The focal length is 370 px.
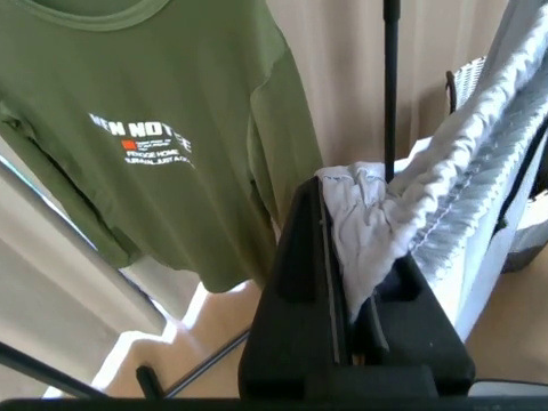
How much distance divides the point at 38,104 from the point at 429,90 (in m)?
1.101

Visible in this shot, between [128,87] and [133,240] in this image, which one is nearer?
[128,87]

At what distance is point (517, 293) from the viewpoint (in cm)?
95.4

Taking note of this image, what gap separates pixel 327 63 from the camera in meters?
0.894

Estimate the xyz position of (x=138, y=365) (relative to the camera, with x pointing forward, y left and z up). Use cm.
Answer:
(108.2, 38.3, -45.5)

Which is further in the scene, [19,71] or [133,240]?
[133,240]

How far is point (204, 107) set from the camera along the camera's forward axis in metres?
0.365

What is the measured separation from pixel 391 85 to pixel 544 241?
1.914 ft

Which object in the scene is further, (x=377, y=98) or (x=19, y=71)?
(x=377, y=98)

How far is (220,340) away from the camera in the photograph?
1073 mm

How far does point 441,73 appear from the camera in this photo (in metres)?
1.165

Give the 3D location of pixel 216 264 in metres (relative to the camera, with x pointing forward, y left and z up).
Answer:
(0.644, 0.098, -0.099)

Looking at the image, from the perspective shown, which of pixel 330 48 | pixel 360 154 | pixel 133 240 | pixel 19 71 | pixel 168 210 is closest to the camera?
pixel 19 71

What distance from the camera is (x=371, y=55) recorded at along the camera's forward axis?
0.954m

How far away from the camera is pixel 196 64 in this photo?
12.79 inches

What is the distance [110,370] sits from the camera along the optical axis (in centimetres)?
109.0

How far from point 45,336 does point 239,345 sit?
0.470m

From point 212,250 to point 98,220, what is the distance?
23.7 centimetres

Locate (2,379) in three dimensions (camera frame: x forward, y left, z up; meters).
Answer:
(0.939, 0.649, -0.419)

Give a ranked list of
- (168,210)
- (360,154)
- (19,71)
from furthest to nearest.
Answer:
(360,154) → (168,210) → (19,71)

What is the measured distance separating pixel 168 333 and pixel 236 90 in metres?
0.964

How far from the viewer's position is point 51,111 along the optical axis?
0.475 m

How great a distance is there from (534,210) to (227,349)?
0.829m
